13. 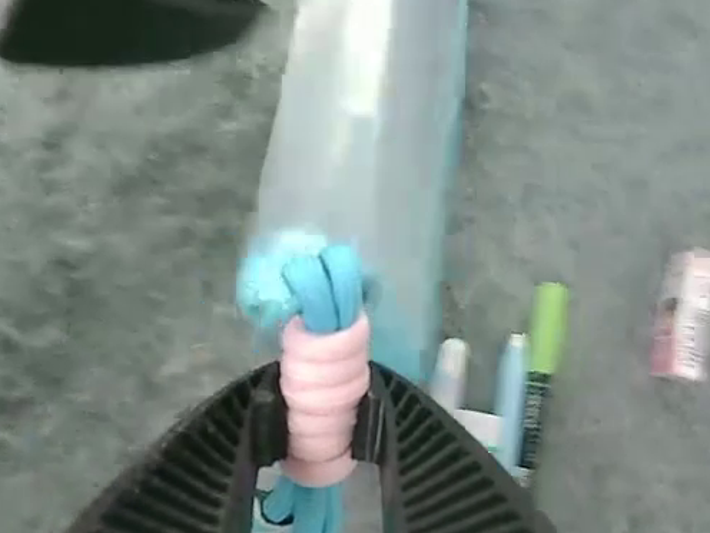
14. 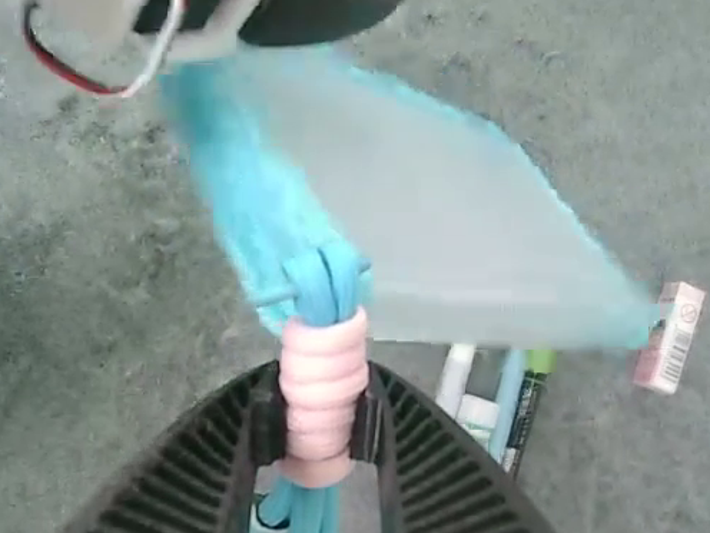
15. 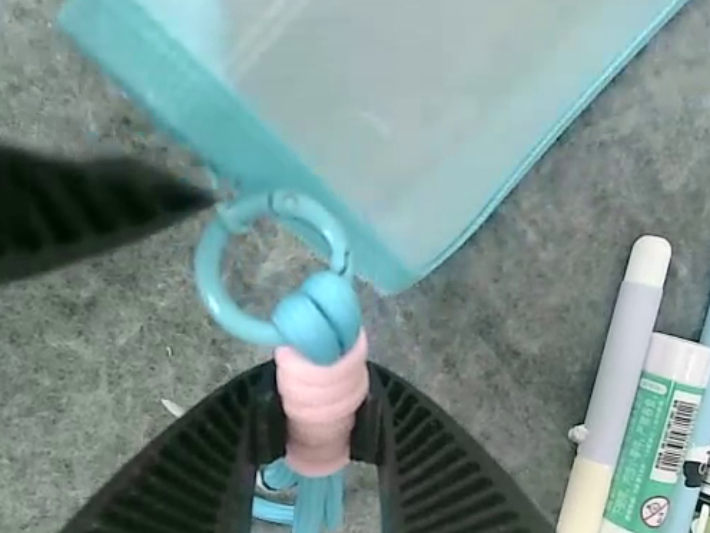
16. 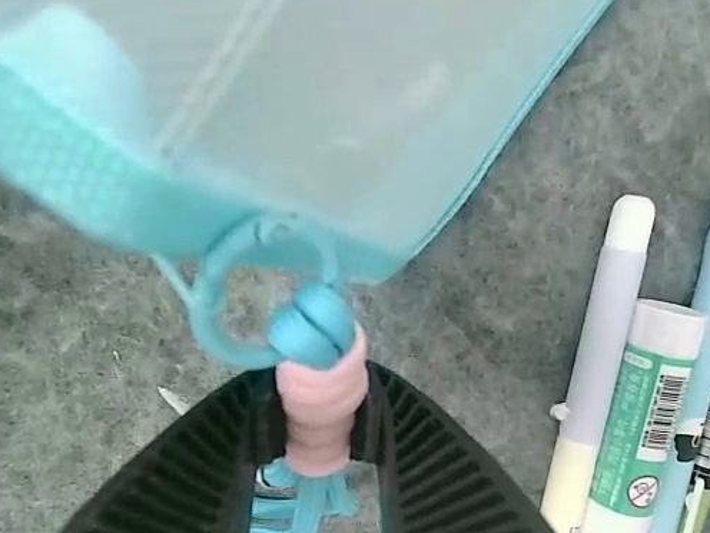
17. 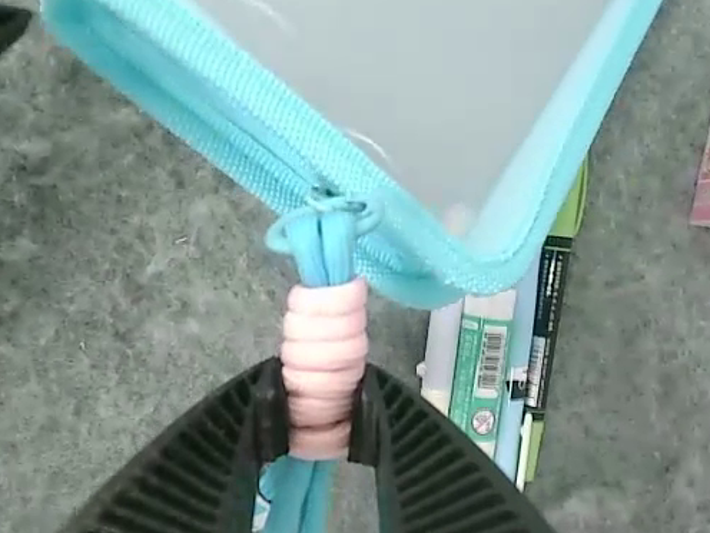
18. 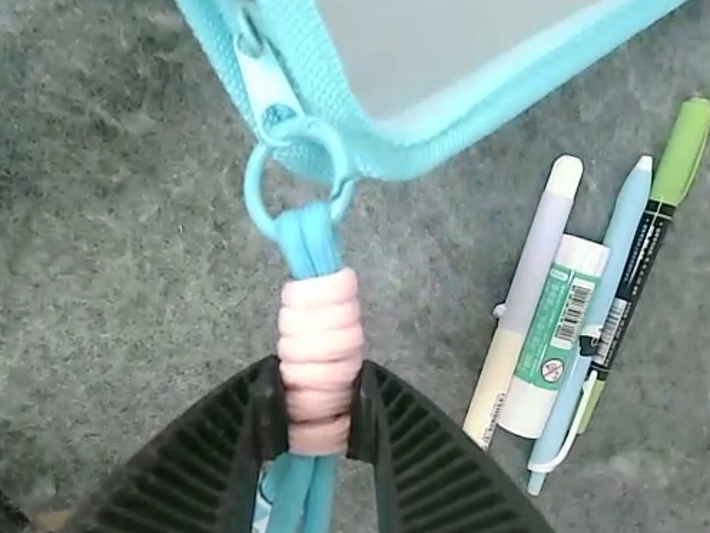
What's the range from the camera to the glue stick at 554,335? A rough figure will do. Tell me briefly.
25cm, roughly.
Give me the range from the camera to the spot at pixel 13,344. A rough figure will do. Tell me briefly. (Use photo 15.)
Depth: 19cm.
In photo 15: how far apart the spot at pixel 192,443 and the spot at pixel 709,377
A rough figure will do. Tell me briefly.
About 16cm.
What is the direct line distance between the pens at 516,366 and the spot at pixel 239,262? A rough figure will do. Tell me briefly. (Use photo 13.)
Approximately 13cm.
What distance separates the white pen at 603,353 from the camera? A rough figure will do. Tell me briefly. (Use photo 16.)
18cm from the camera.
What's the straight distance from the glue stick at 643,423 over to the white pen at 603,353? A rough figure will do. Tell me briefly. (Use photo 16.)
Close to 2cm.
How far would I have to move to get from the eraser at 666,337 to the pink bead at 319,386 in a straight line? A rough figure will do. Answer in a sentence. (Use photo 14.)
The distance is about 30cm.
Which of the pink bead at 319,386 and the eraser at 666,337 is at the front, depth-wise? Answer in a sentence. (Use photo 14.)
The pink bead is closer.
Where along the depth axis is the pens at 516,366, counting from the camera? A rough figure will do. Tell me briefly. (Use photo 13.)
Close to 28cm.
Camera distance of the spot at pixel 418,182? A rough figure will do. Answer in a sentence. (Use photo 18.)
The spot at pixel 418,182 sits about 25cm away.
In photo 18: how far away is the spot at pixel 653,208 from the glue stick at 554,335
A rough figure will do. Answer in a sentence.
It comes to 6cm.
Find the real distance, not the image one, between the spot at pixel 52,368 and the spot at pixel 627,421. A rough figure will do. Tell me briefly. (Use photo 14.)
29cm or so.
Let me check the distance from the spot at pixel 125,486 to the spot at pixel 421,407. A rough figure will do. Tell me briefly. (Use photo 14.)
Best guess: 5cm.
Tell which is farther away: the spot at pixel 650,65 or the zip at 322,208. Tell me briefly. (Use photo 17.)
The spot at pixel 650,65.
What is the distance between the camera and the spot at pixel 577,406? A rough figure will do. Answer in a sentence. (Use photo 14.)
It's about 35cm away.
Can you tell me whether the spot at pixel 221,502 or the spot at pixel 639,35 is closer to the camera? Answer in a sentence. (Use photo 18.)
The spot at pixel 221,502 is closest.
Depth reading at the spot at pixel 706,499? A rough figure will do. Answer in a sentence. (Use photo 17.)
The depth is 28cm.
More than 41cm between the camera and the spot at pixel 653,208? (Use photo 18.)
No
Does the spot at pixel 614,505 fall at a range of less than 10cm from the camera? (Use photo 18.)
No
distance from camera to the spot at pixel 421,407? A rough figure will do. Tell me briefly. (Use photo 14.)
12cm.
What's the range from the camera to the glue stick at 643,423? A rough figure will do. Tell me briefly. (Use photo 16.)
Looks like 18cm.
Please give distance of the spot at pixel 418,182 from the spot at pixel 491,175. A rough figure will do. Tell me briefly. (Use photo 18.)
Somewhere around 3cm.
